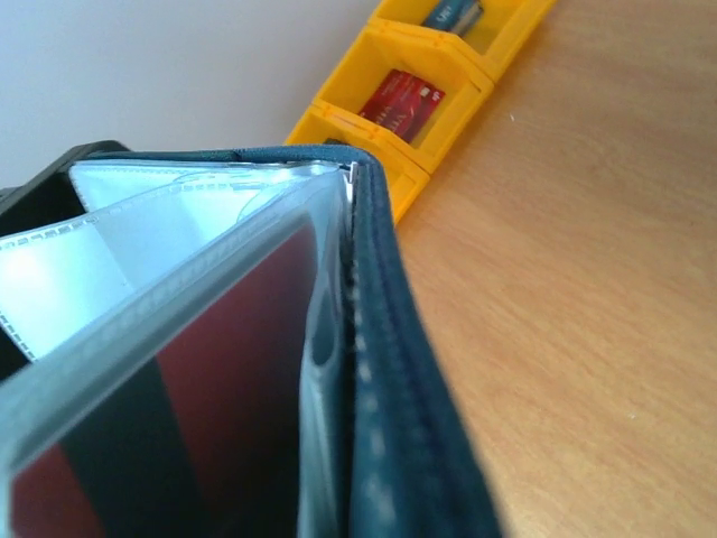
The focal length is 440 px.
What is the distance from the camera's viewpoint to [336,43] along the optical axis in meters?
0.608

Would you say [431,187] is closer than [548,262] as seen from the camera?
No

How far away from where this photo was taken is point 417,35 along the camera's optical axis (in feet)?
1.611

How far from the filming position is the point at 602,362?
365 mm

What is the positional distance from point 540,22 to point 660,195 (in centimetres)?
25.4

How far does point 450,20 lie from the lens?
0.548 meters

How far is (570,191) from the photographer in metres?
0.424

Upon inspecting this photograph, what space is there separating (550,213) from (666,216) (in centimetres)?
9.4

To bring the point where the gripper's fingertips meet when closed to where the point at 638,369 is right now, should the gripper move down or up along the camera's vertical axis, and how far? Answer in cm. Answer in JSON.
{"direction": "down", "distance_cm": 4.9}

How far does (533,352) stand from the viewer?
15.58 inches

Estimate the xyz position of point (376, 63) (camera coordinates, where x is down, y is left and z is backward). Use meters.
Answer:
(-0.264, -0.028, -0.573)

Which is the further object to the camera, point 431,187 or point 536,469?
point 431,187

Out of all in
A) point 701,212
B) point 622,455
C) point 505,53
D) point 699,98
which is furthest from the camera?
point 505,53

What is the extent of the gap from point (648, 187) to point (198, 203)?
409mm

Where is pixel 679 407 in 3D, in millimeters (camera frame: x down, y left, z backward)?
(107, -245, -329)

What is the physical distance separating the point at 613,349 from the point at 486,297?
0.117m

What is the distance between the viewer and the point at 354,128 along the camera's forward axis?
496 millimetres

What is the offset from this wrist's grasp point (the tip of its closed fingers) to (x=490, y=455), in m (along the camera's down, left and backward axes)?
(0.134, -0.119, -0.293)

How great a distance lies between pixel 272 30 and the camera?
54.6 cm

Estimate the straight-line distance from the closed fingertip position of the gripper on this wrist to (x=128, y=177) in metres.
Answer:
0.096

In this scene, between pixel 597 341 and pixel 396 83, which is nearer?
pixel 597 341

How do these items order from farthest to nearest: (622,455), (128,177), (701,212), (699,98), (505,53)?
(505,53), (699,98), (701,212), (622,455), (128,177)

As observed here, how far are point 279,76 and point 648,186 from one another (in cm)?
44.8

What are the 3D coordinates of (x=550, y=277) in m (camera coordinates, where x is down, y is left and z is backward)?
(0.011, -0.182, -0.409)

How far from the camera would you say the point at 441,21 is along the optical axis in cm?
55.4

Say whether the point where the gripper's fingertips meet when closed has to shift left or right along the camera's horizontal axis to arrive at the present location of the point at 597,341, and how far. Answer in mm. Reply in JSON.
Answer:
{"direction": "right", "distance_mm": 205}

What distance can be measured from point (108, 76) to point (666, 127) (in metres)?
0.555
